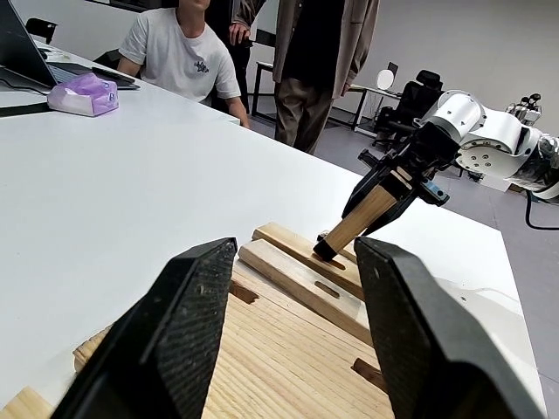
1. What distance separates the crossbar seen at (369, 216) from the camera? Measure in inches.
11.2 inches
2. Between the surface at (56, 53) and the surface at (318, 356), which is nearer the lens?
the surface at (318, 356)
3. The surface at (242, 304) is how far from the camera? Measure in inches.
9.0 inches
